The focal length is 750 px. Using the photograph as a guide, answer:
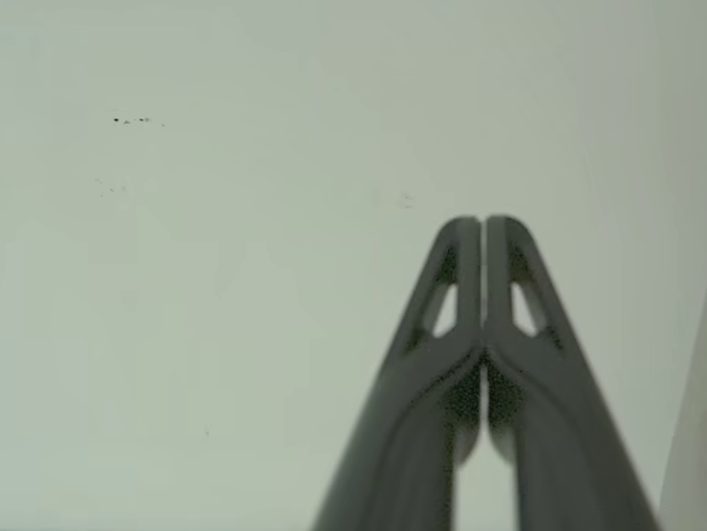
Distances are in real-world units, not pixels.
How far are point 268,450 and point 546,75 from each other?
2.121 ft

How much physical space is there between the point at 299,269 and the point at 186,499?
50.1 centimetres

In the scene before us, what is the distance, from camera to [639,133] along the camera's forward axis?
631mm

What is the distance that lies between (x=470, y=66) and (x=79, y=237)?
45.8 cm

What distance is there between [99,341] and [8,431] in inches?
9.86

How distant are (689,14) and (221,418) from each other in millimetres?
740

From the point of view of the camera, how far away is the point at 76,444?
42.75 inches

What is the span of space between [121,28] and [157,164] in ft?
0.46

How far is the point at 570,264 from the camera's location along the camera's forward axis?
0.74m

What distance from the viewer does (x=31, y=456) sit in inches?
43.95

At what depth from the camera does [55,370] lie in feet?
3.22

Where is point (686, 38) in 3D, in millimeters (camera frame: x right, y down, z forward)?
(273, -187, 565)

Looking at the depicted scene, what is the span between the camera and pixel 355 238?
0.77 metres

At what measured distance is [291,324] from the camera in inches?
34.14

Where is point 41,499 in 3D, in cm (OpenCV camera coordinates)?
(-44.6, 33.6, 118.7)

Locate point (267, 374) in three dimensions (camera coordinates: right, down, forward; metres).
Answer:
(-0.099, 0.127, 0.931)

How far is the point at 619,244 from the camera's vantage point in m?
0.72

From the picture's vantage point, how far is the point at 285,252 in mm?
799
